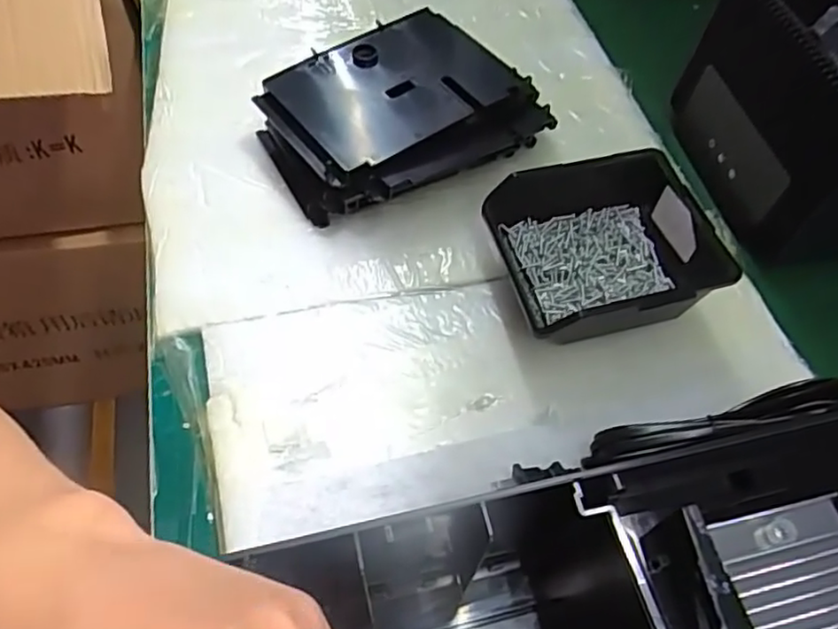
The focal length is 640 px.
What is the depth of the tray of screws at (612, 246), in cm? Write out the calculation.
Edge pixels: (511, 281), (696, 202)
True size: about 13.9 cm
Apparent size = sqrt((696 - 511)^2 + (281 - 202)^2) = 201 px
Depth = focal length * true size / apparent size = 640 * 13.9 / 201 = 44.3 cm
